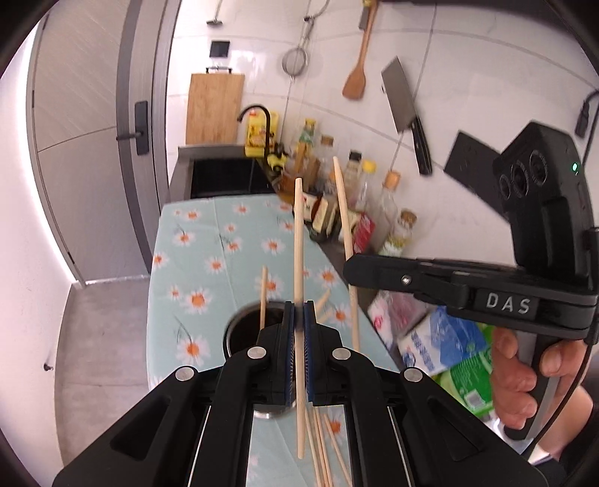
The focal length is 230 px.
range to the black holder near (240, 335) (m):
0.235
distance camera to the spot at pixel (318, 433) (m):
0.270
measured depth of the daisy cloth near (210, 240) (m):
0.555
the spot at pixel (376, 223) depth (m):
0.489
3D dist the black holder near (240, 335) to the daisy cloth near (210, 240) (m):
0.378
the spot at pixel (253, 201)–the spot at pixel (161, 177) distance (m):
0.688
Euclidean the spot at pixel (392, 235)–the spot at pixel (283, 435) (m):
0.415
